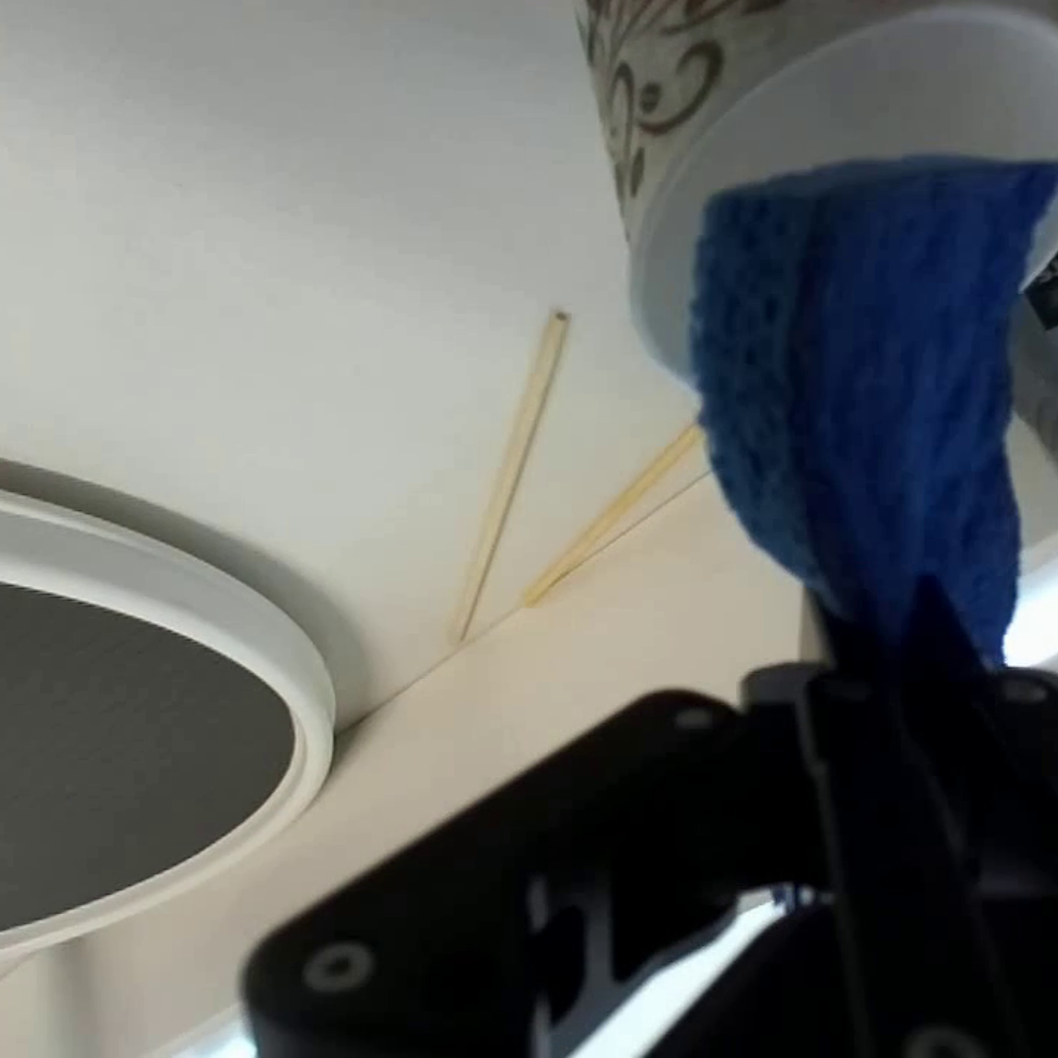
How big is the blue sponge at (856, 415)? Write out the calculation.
True span ≈ 6.0 cm
Endpoints: (835, 612), (884, 164)
Apparent span = √((884 - 835)² + (612 - 164)²) = 451 px
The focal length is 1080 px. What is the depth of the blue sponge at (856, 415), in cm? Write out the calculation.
Depth = focal length × true span / apparent span = 1080 × 6.0 / 451 = 14.4 cm
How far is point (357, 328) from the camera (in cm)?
33.0
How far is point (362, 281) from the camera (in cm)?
31.5
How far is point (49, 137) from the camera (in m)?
0.25
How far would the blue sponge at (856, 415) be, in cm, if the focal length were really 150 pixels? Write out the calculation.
Depth = focal length × true span / apparent span = 150 × 6.0 / 451 = 2.0 cm
